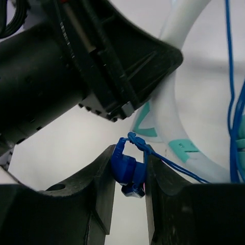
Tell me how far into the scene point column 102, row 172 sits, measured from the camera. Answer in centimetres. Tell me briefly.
The camera is separated from point column 102, row 172 by 9.4 cm.
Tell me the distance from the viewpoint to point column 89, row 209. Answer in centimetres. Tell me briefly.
Relative to the camera, point column 89, row 209 sits at a depth of 6.9 cm.
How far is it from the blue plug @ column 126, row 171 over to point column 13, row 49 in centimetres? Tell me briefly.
Between the blue plug @ column 126, row 171 and point column 13, row 49, the distance is 9.3 cm.
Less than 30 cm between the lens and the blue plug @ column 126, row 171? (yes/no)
Yes.
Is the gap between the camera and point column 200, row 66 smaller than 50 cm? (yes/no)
Yes.
